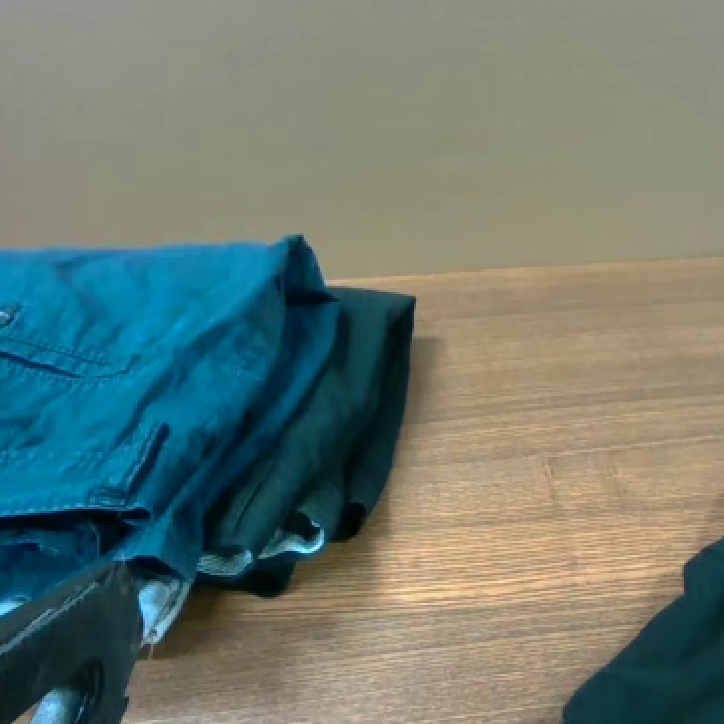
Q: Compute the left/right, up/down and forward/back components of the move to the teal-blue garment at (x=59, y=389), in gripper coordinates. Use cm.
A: 17.6 cm left / 6.4 cm down / 18.0 cm forward
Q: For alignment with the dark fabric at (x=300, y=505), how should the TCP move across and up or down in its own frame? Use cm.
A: 6.9 cm left / 10.7 cm down
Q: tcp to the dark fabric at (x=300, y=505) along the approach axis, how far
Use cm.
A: 15.5 cm
